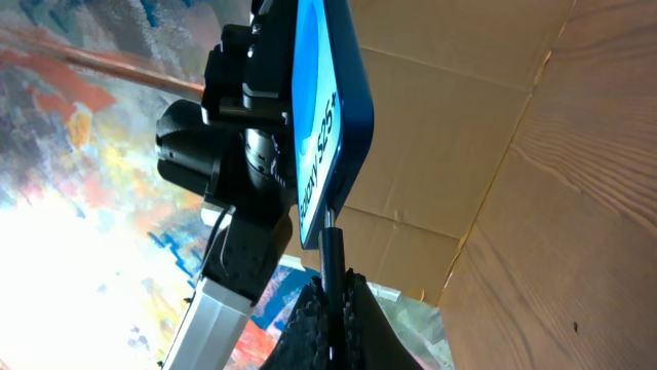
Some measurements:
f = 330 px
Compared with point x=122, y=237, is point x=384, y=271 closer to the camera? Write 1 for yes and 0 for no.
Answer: 1
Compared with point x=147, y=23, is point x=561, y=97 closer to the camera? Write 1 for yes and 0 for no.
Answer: 1
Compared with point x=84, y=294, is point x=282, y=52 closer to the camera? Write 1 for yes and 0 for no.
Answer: 1
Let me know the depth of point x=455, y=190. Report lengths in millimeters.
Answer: 821 mm.
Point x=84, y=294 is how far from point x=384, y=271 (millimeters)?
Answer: 1064 mm.
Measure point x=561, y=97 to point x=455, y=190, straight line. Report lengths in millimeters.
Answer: 299 mm.
